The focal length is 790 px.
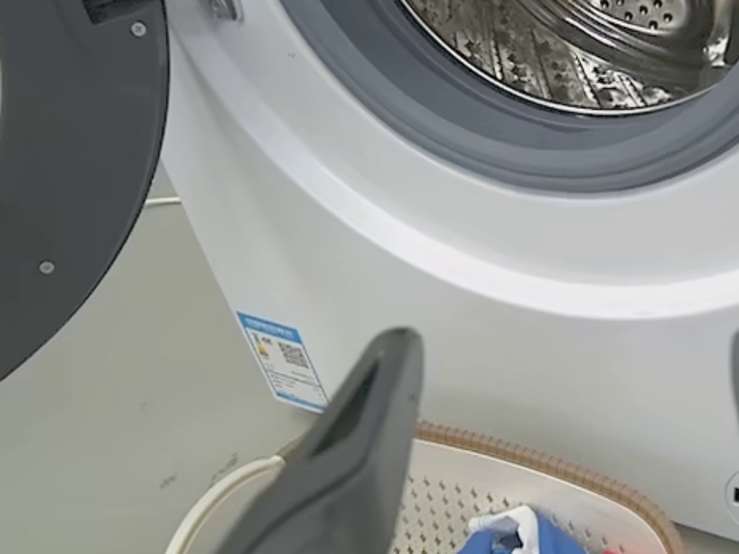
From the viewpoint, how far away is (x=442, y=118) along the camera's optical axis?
0.495m

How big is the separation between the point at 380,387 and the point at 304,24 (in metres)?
0.444

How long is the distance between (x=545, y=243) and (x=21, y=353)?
327 mm

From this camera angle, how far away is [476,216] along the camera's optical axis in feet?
1.705

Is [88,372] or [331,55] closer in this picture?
[331,55]

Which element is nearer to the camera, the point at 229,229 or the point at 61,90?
the point at 61,90

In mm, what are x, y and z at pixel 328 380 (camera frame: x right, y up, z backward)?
(-35, -90, -707)

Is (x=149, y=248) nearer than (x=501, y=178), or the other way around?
(x=501, y=178)

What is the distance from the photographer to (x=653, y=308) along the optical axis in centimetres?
45.9

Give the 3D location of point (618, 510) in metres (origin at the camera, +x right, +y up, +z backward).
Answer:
(0.156, -0.151, -0.484)

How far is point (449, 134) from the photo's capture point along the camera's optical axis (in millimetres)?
496

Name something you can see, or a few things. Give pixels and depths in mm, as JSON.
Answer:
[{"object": "door", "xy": [74, 139], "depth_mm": 500}]

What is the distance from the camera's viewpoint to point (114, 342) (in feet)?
3.319

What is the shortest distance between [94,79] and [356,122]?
14.8 cm

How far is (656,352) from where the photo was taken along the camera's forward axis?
18.73 inches

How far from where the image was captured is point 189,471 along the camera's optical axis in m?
0.803

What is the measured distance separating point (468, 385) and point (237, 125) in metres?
0.247

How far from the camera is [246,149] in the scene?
58.1 centimetres
